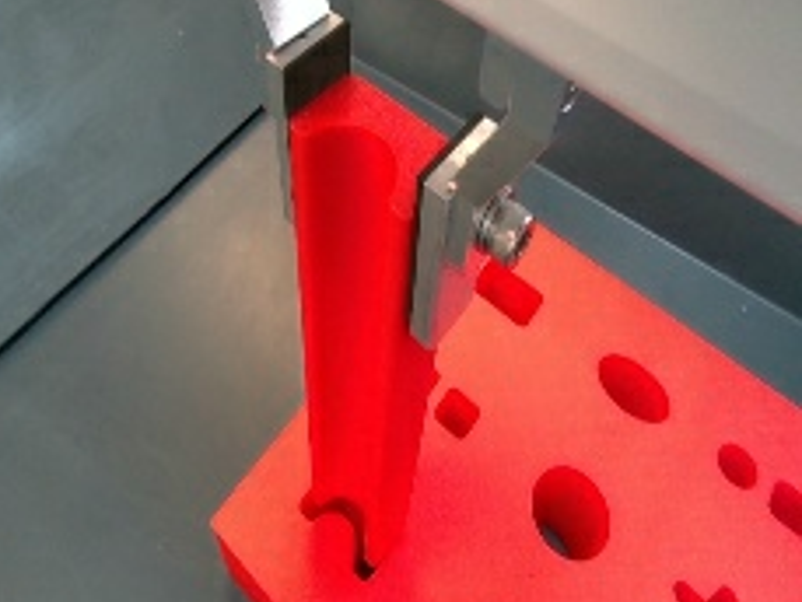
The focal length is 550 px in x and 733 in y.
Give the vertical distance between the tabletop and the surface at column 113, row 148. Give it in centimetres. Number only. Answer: 3.0
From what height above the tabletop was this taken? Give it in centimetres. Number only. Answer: 28.0
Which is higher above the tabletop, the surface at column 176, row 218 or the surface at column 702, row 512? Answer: surface at column 702, row 512
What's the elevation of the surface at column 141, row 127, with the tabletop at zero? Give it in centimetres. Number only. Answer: 2.9
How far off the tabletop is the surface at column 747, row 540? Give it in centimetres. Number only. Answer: 4.9
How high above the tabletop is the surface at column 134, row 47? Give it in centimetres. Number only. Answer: 5.4
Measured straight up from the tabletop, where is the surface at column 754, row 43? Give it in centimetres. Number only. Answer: 24.6
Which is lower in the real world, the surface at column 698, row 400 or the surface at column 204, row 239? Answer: surface at column 204, row 239
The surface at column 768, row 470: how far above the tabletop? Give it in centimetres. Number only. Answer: 4.9
